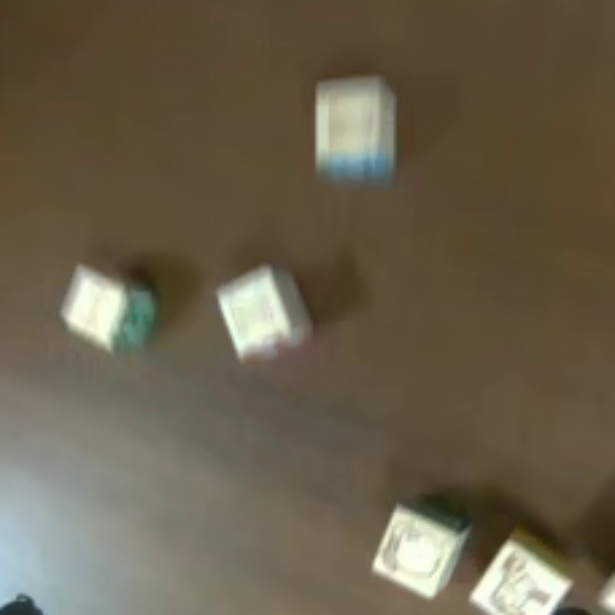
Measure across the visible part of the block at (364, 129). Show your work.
True size ≈ 3.5 cm
Opposite edges: (316, 129), (392, 129)
Size in pixels = 392 − 316 = 76 px
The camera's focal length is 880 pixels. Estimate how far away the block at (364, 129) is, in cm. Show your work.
Depth = focal length × true size / size in pixels = 880 × 3.5 / 76 = 40.5 cm
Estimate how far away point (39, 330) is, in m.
0.494
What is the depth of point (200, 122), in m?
0.462
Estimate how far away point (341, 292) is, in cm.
42.8
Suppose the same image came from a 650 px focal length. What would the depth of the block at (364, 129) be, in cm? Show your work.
Depth = focal length × true size / size in pixels = 650 × 3.5 / 76 = 29.9 cm
